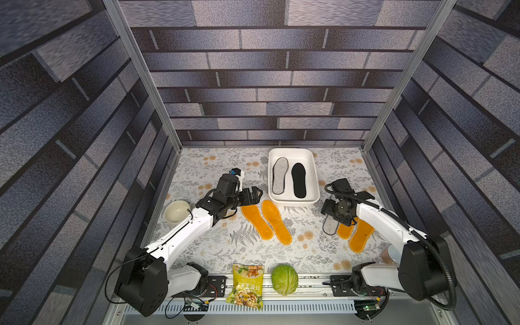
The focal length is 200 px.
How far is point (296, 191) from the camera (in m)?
1.01
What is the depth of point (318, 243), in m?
0.86
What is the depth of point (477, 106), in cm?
61.3
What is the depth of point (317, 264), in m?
0.81
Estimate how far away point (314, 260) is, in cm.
82.0
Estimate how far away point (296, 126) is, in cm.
116.4
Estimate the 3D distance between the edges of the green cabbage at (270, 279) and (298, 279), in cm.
10.0
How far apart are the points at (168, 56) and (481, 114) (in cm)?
115.6
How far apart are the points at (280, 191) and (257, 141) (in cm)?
40.0
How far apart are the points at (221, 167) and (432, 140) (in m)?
0.99
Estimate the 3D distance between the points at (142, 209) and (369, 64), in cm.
123.4
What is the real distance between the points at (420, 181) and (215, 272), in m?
0.94
